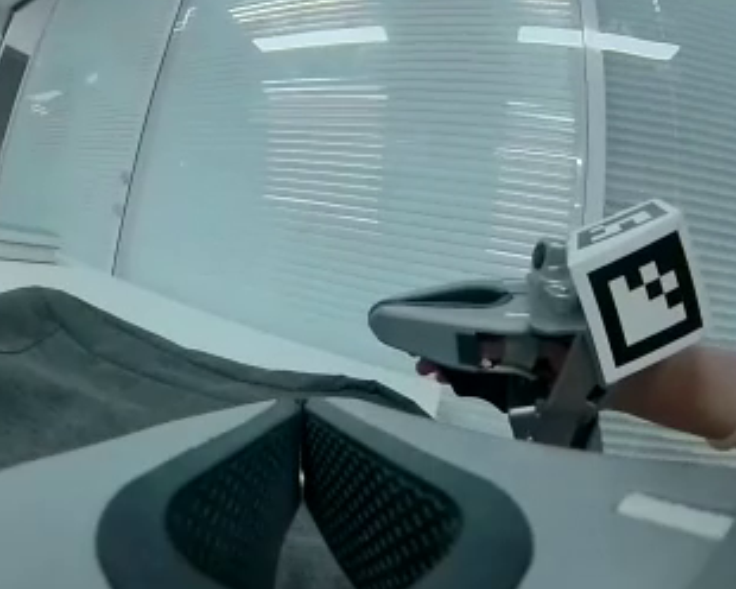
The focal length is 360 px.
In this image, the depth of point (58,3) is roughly 102 cm.
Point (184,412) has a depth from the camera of 28 cm.
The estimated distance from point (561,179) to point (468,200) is 18 cm.
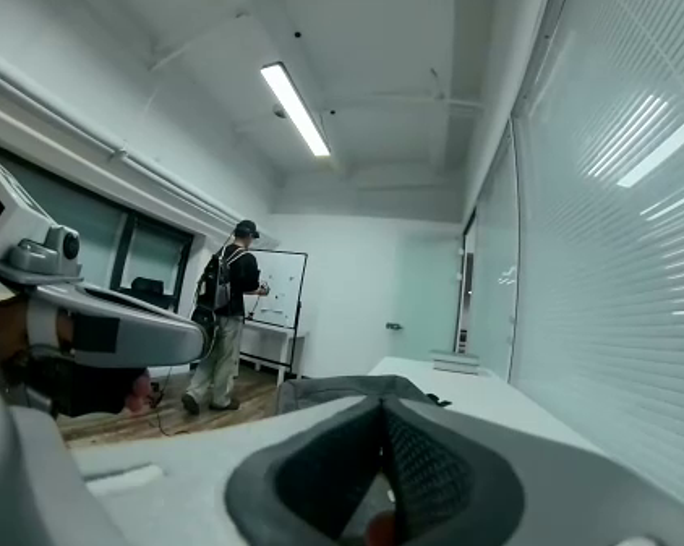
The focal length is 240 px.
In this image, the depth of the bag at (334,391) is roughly 49 cm.
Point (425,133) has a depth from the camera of 289 cm.
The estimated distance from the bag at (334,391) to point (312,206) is 373 cm.
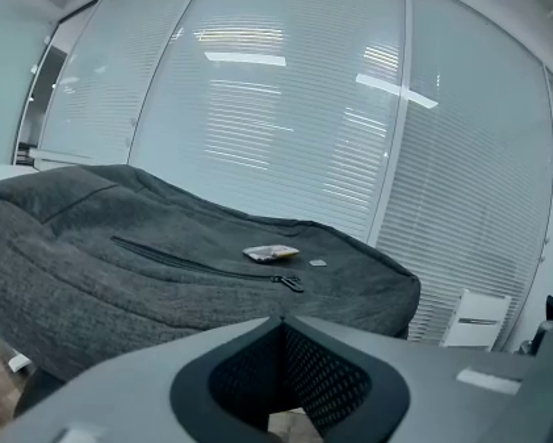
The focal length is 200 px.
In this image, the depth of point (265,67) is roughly 70 cm.
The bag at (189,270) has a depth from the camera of 15 cm.
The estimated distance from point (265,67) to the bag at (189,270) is 88 cm.
